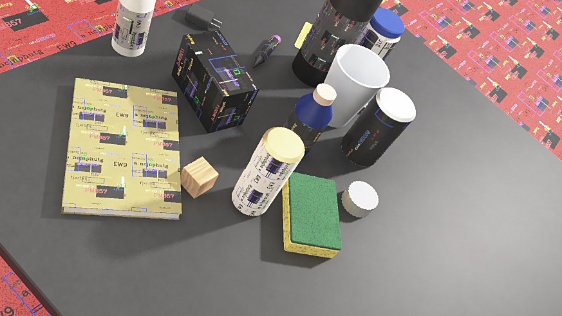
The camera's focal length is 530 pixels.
Prompt: What's the length of the vector from the book located at (122,152) to the cup located at (349,88)?
Options: 125 millimetres | 560 millimetres | 206 millimetres | 340 millimetres
Response: 340 millimetres

Prompt: Which is at less depth: the cup located at (349,88) or the can located at (267,170)?
Options: the can | the cup
Response: the can

Prompt: What's the spatial distance between pixel (385,3) and pixel (300,241)?
Options: 2089 millimetres | 1153 millimetres
Response: 2089 millimetres

